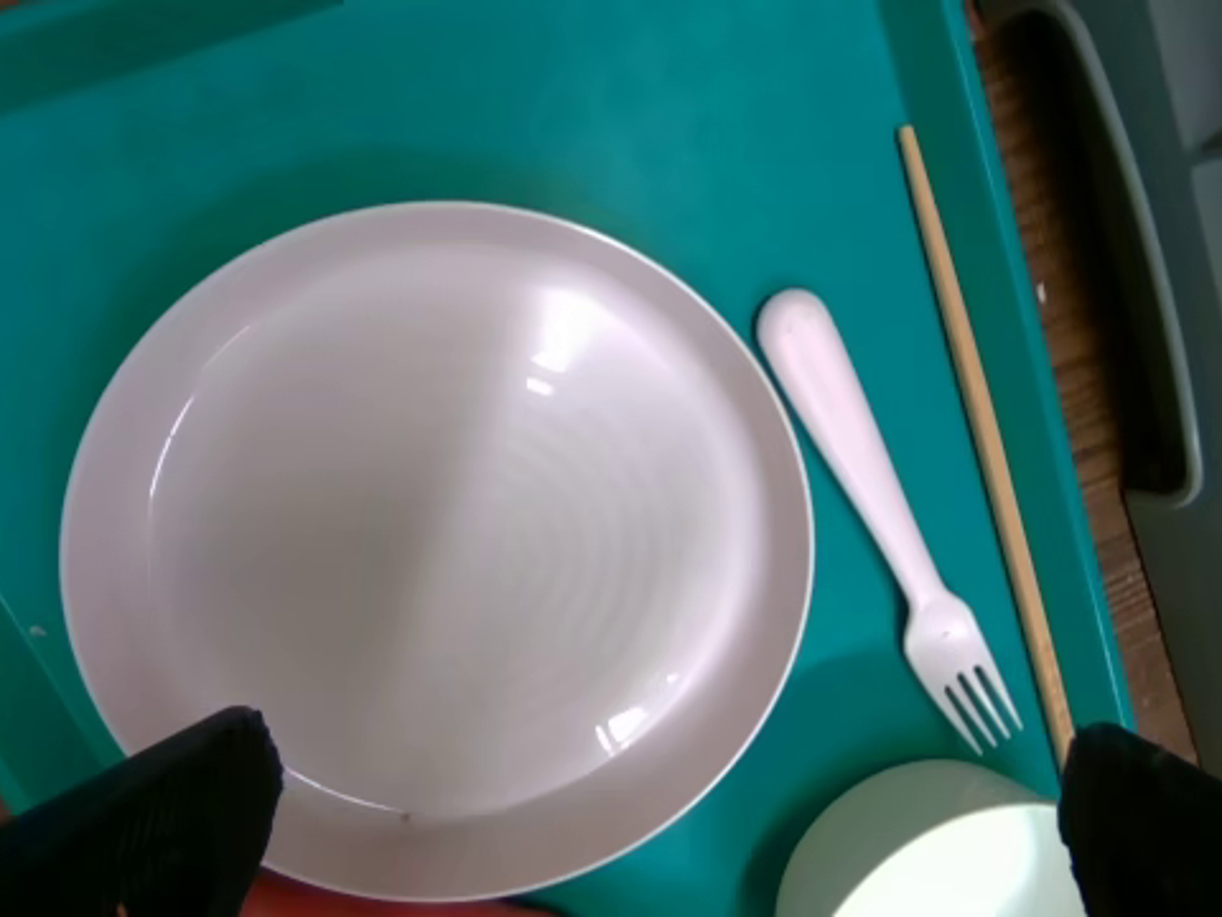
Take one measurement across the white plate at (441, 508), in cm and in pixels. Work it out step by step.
Physical span ~ 18.5 cm
Opposite edges: (163, 318), (718, 774)
Apparent span = sqrt((718 - 163)**2 + (774 - 318)**2) = 718 px
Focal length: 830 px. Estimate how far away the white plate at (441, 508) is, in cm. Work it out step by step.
Depth = focal length * physical span / apparent span = 830 * 18.5 / 718 = 21.4 cm
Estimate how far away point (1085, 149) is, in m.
0.242
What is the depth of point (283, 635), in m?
0.222
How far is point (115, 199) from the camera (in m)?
0.198
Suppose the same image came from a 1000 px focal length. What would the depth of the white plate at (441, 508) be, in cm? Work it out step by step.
Depth = focal length * physical span / apparent span = 1000 * 18.5 / 718 = 25.8 cm
